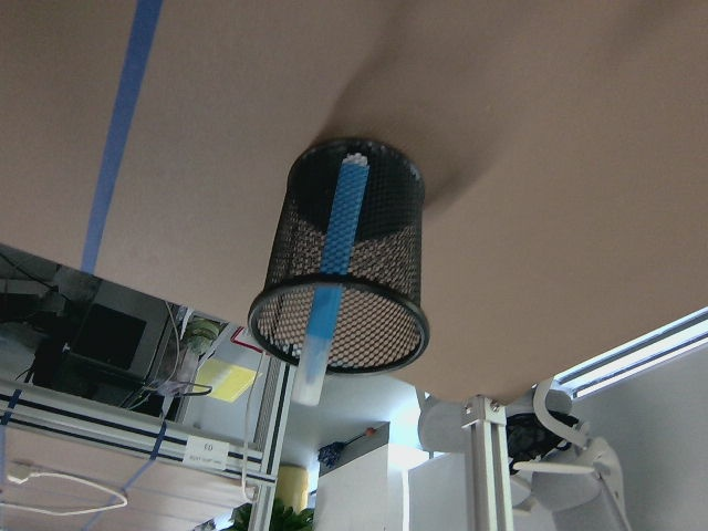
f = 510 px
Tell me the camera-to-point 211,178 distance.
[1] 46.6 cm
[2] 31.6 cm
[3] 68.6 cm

[2]

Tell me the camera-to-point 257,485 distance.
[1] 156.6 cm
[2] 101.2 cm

[2]

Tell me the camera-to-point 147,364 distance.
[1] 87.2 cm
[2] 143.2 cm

[2]

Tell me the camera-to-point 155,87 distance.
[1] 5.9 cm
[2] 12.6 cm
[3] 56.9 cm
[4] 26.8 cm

[4]

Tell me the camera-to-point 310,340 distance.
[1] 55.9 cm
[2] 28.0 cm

[2]

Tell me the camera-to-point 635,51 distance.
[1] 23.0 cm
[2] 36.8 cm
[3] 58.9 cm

[1]

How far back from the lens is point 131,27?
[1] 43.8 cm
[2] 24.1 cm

[2]

